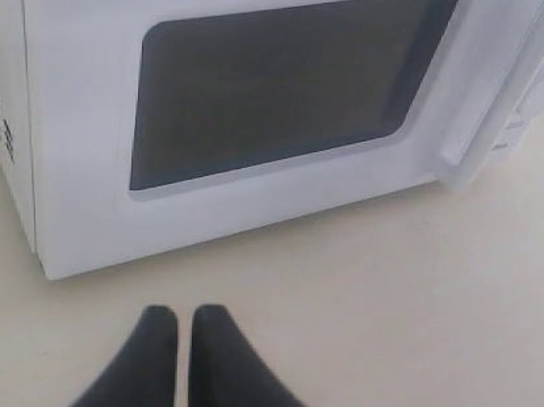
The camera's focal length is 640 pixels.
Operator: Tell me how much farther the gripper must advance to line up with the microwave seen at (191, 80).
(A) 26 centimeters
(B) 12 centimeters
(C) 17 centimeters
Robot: (A) 26 centimeters
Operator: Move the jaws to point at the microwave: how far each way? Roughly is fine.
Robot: 0 centimeters to the left / 1 centimeter up
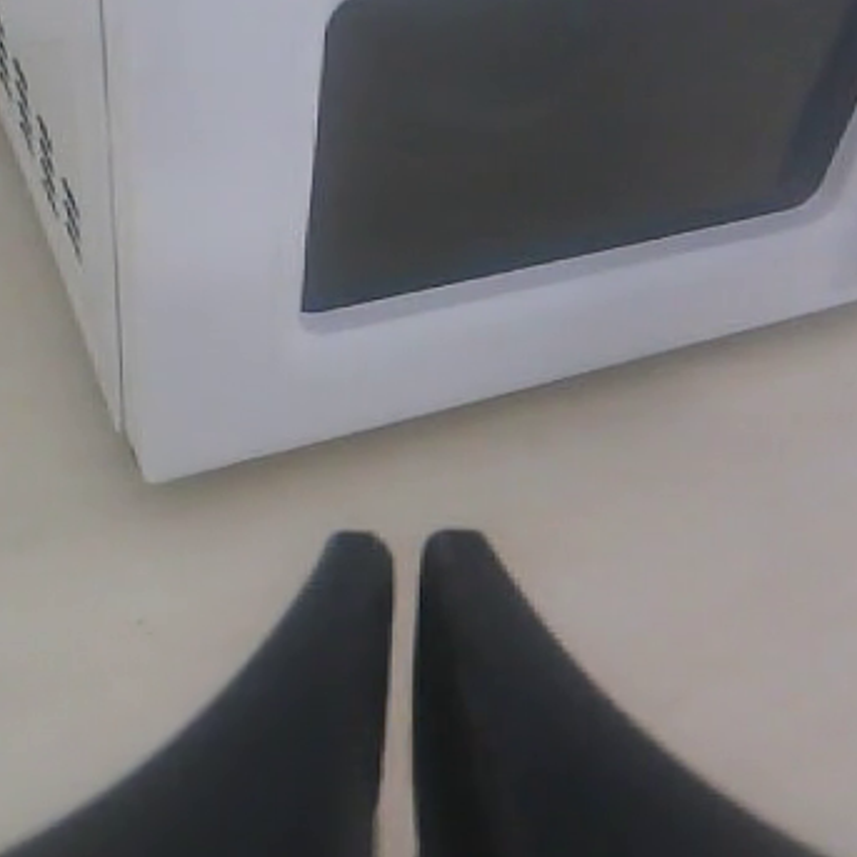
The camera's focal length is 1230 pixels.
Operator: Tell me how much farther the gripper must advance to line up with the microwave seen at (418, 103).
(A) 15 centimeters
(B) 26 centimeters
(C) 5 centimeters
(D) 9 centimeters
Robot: (B) 26 centimeters
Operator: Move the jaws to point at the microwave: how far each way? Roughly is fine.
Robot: 0 centimeters to the left / 1 centimeter up
